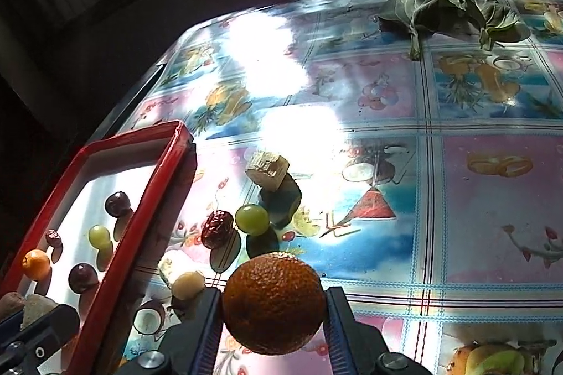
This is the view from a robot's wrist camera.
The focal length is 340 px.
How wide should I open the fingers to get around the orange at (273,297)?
Around 3.3 cm
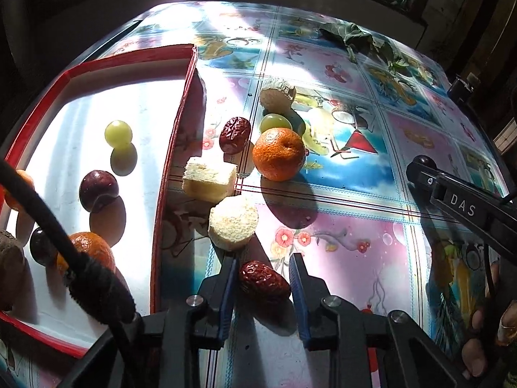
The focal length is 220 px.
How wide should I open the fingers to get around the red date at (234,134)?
Around 2.0 cm
